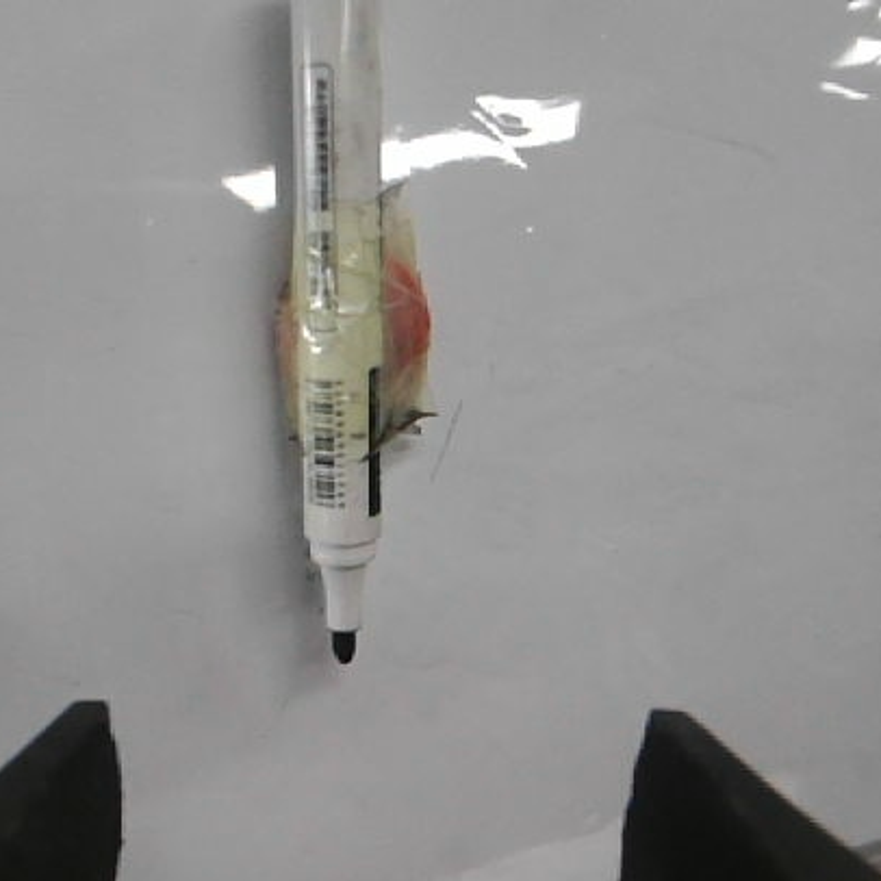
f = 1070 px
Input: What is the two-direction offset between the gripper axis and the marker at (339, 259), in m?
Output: The gripper should go 0.005 m to the left and 0.042 m up.
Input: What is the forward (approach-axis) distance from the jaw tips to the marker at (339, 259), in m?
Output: Something like 0.091 m.
